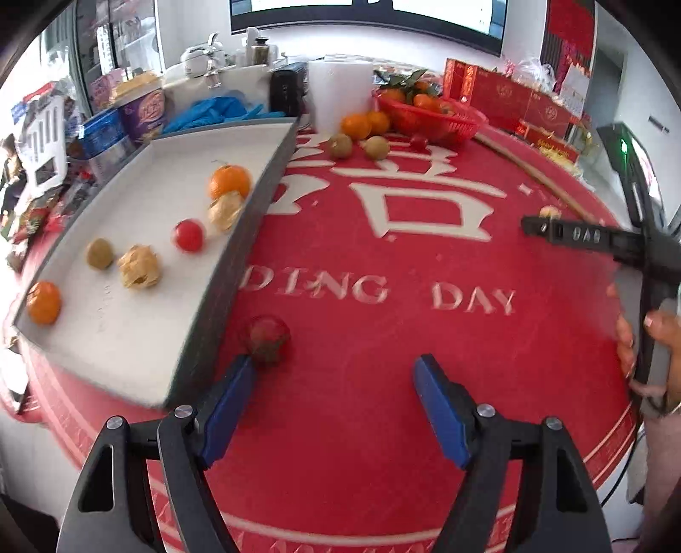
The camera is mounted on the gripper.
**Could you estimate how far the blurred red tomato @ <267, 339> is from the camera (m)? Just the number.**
0.114

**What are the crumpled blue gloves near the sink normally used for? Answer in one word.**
Protection

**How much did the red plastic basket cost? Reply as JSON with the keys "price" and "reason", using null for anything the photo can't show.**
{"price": null, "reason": "The photo does not show what the basket cost."}

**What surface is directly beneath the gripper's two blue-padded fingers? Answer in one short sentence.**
It is a red surface printed with pale lettering.

